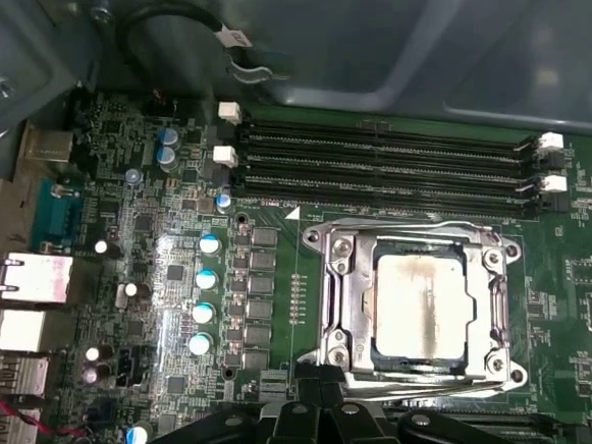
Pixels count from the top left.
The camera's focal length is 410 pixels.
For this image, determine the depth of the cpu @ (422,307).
Around 17.6 cm.
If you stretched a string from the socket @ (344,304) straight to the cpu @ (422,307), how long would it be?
Around 3.4 cm.
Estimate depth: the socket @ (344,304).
Around 17.5 cm.
